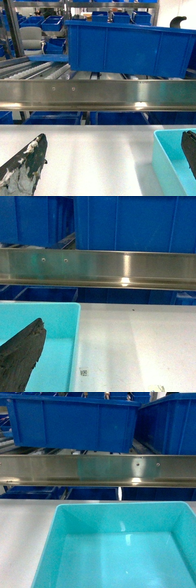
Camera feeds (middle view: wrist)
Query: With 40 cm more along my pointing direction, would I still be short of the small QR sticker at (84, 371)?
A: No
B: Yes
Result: A: No
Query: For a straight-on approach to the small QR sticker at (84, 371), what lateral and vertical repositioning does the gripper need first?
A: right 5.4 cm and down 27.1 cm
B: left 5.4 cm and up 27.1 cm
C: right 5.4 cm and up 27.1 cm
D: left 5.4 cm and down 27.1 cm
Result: D: left 5.4 cm and down 27.1 cm
